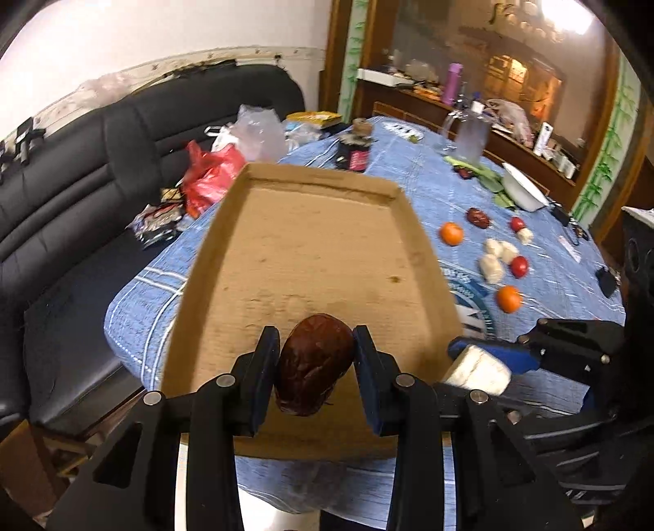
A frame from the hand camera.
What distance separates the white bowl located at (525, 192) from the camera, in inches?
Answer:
around 15.1 inches
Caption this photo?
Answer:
A black gripper holds a wrinkled, dark red-brown item over a cardboard tray on a blue-covered table.
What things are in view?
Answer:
In view are a black gripper, a dark wrinkled item, a cardboard tray, a blue tablecloth, a white bowl, a clear pitcher, small orange and red round produce, green leaves, plastic bags, a black sofa and a mirror.
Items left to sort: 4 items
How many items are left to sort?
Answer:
There are 4 items left to sort.
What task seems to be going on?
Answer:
The gripper seems to be moving a dark, wrinkled food item to or from the cardboard tray.
